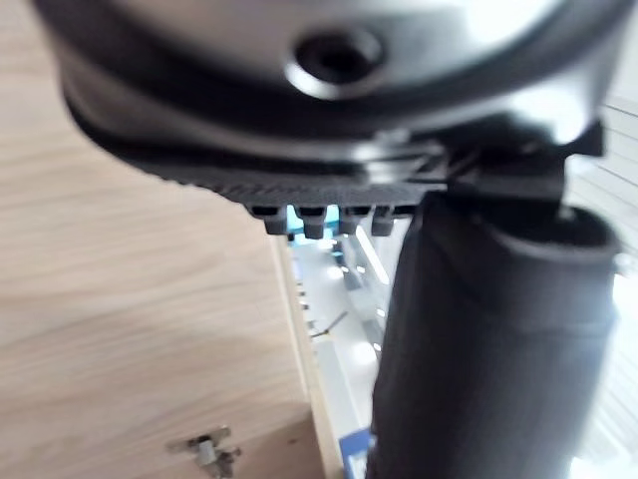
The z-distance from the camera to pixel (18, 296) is 0.157 m.
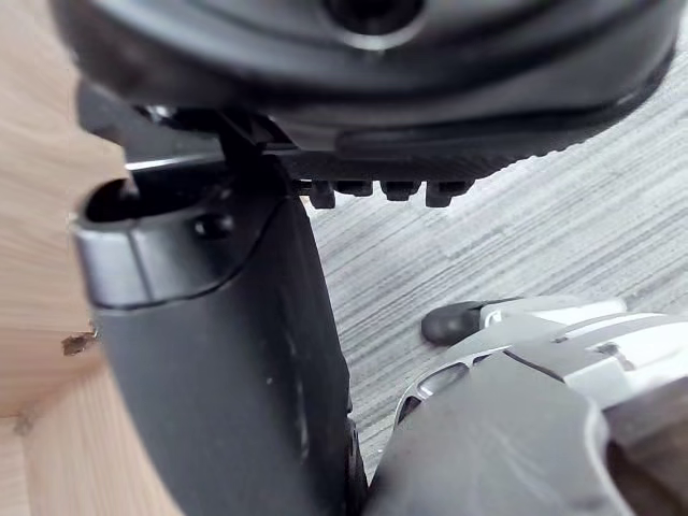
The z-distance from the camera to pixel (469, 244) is 0.570 m.
